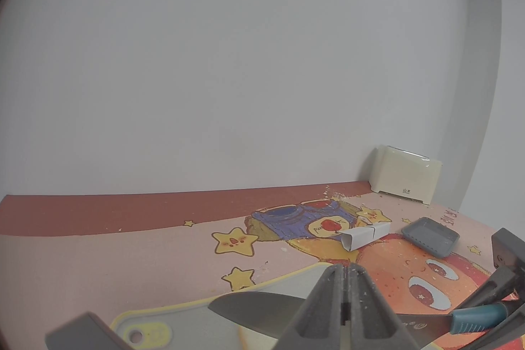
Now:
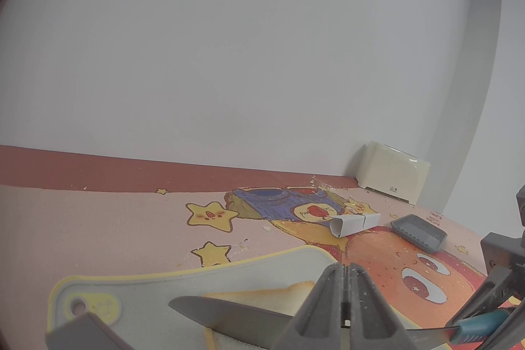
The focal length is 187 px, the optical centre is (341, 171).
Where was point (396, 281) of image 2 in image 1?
[402, 290]
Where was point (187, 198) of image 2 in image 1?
[212, 227]
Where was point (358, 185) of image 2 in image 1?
[371, 190]
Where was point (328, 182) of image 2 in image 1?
[341, 191]
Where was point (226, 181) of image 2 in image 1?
[245, 204]
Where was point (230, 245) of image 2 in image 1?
[253, 269]
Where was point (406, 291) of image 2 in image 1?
[411, 299]
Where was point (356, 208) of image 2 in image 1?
[368, 217]
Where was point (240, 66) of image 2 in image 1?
[244, 95]
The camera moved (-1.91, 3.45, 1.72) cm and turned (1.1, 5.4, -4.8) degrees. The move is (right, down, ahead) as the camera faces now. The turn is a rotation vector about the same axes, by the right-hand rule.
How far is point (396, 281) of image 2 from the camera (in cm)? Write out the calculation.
Same point in image 1: (402, 290)
Lens distortion: too large to triangulate
Estimated depth ~ 20.1 cm
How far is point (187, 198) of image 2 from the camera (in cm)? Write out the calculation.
Same point in image 1: (212, 227)
Lens distortion: too large to triangulate
Estimated depth ~ 19.4 cm
